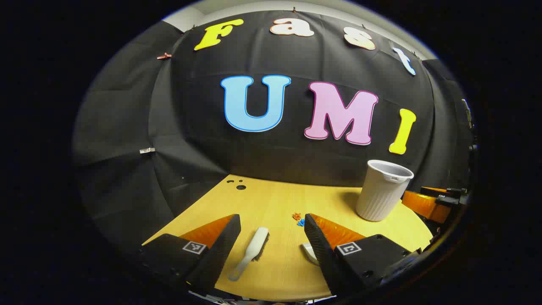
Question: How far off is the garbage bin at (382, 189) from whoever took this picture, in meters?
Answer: 0.338 meters.

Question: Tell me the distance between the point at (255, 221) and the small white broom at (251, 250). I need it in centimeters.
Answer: 18.1 centimeters.

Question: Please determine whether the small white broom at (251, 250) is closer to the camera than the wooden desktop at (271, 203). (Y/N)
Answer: Y.

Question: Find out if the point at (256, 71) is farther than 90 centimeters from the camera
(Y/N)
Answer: N.

